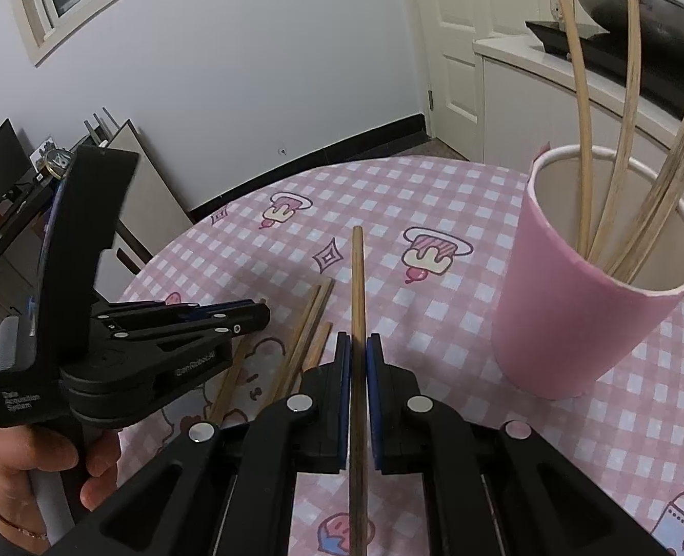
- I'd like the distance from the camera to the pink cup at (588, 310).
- The pink cup at (588, 310) sits about 3.0 inches away.
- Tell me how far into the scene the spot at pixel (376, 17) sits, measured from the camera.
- I'd estimate 42.2 inches.
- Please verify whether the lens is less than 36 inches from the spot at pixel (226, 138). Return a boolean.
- False
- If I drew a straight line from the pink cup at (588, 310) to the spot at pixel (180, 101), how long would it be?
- 59.7 inches
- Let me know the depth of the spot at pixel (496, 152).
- It's about 18.0 inches away.
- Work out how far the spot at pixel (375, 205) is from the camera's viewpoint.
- Its depth is about 10.5 inches.
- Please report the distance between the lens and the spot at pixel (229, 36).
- 38.5 inches, roughly.
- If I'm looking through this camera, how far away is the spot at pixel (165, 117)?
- Maybe 44.5 inches.
